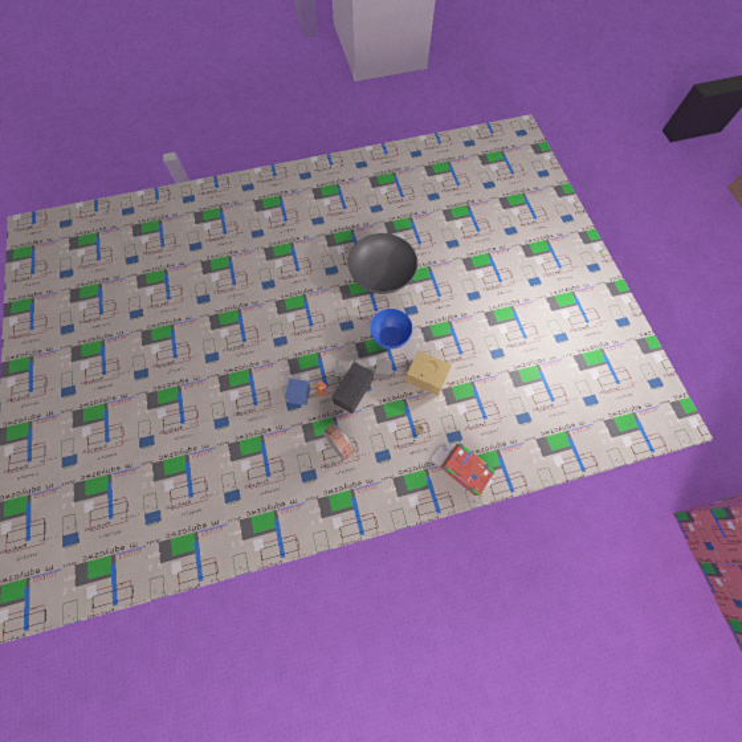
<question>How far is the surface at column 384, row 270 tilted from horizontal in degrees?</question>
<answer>Approx. 0 degrees</answer>
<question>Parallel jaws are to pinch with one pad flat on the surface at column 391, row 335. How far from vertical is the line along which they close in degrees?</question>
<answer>Approx. 1 degree</answer>
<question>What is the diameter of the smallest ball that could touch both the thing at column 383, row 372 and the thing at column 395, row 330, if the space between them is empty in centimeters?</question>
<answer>Approx. 3.1 cm</answer>
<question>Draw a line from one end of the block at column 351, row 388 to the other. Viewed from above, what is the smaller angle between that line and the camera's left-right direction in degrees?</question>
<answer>Approx. 61 degrees</answer>
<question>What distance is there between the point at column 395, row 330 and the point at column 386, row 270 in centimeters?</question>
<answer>Approx. 19.0 cm</answer>
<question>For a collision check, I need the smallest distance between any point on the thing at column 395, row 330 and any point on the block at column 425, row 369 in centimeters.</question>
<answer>Approx. 3.7 cm</answer>
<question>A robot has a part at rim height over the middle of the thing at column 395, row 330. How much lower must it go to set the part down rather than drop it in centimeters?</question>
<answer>Approx. 5.1 cm</answer>
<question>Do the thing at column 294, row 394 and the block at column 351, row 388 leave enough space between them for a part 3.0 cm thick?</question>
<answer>Yes</answer>
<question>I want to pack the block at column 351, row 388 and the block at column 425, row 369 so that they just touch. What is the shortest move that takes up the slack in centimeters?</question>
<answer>Approx. 8.1 cm</answer>
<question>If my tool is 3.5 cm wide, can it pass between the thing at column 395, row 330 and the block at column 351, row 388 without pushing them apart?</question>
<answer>Yes</answer>
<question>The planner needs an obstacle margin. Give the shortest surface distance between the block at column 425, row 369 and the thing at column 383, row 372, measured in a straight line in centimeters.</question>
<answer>Approx. 3.9 cm</answer>
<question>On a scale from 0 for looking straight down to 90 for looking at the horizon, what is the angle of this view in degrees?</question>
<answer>Approx. 22 degrees</answer>
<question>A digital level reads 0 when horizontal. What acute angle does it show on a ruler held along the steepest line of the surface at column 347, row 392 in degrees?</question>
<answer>Approx. 5 degrees</answer>
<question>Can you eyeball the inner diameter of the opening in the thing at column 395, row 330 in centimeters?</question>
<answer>Approx. 10.7 cm</answer>
